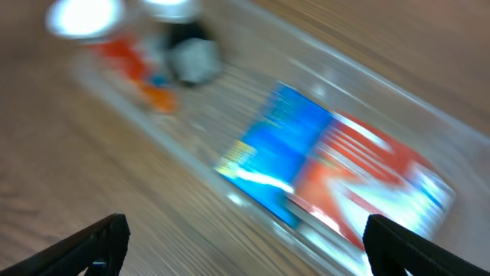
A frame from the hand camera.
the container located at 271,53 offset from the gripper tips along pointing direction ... 25 centimeters
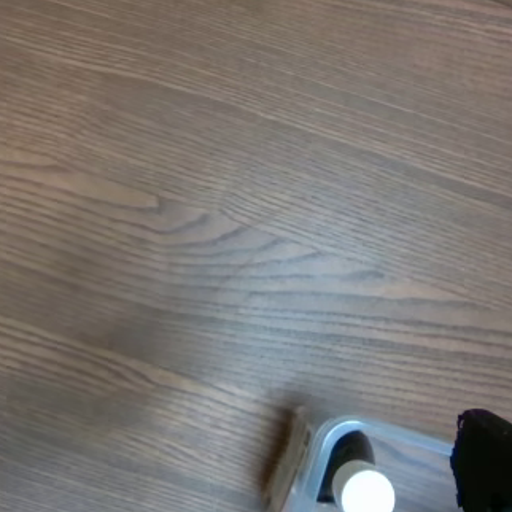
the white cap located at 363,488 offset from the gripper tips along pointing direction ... 12 centimeters
